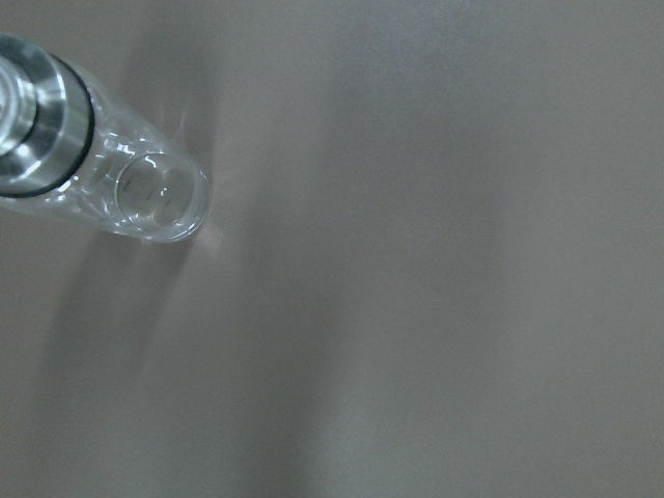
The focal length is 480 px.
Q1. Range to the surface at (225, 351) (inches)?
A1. Close to 12.4 inches.

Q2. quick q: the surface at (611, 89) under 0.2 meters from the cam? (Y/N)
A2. N

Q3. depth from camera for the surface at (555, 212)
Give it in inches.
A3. Its depth is about 12.6 inches.

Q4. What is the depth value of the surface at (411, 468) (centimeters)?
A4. 31.4 centimeters from the camera.

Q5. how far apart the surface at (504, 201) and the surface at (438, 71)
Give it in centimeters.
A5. I'd say 9.9 centimeters.

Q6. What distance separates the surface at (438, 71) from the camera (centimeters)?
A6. Roughly 32.3 centimeters from the viewpoint.

